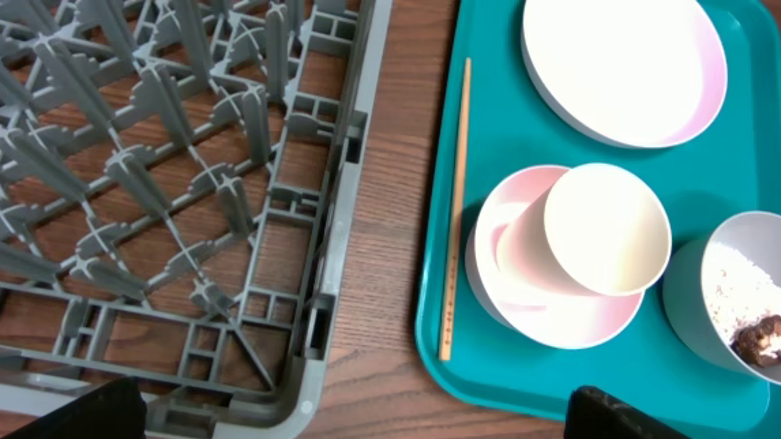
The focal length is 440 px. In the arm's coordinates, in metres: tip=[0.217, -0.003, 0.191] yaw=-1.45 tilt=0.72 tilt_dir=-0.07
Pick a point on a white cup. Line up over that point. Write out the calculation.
White cup: pixel (584, 246)
Spot straight below the gripper: (316, 381)
Error right in the image ≈ 0.144 m
Error up in the image ≈ 0.069 m
Image right, in the arm's axes = (cos(yaw), sin(yaw)) = (cos(-1.45), sin(-1.45)) = (0.121, -0.993)
Image up, in the arm's axes = (-sin(yaw), cos(yaw)) = (0.993, 0.121)
Move = error right · image right + error up · image up = 0.144 · (0.121, -0.993) + 0.069 · (0.993, 0.121) = (0.086, -0.135) m
New position = tip + move = (0.217, -0.003) + (0.086, -0.135) = (0.303, -0.138) m
Length of the move = √(0.086² + (-0.135)²) = 0.160 m
Lined up before the move (within 0.02 m)? 0.160 ≥ 0.02, so no
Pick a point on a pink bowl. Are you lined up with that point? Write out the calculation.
Pink bowl: pixel (575, 322)
Spot straight below the gripper: (316, 381)
Error right in the image ≈ 0.172 m
Error up in the image ≈ 0.032 m
Image right, in the arm's axes = (cos(yaw), sin(yaw)) = (cos(-1.45), sin(-1.45)) = (0.121, -0.993)
Image up, in the arm's axes = (-sin(yaw), cos(yaw)) = (0.993, 0.121)
Move = error right · image right + error up · image up = 0.172 · (0.121, -0.993) + 0.032 · (0.993, 0.121) = (0.053, -0.167) m
New position = tip + move = (0.217, -0.003) + (0.053, -0.167) = (0.270, -0.170) m
Length of the move = √(0.053² + (-0.167)²) = 0.175 m
Lined up (within 0.02 m)? 0.175 ≥ 0.02, so no
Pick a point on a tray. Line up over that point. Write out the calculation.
Tray: pixel (714, 177)
Spot straight below the gripper: (316, 381)
Error right in the image ≈ 0.344 m
Error up in the image ≈ 0.161 m
Image right, in the arm's axes = (cos(yaw), sin(yaw)) = (cos(-1.45), sin(-1.45)) = (0.121, -0.993)
Image up, in the arm's axes = (-sin(yaw), cos(yaw)) = (0.993, 0.121)
Move = error right · image right + error up · image up = 0.344 · (0.121, -0.993) + 0.161 · (0.993, 0.121) = (0.201, -0.322) m
New position = tip + move = (0.217, -0.003) + (0.201, -0.322) = (0.418, -0.325) m
Length of the move = √(0.201² + (-0.322)²) = 0.380 m
Lined up before the move (within 0.02 m)? 0.380 ≥ 0.02, so no
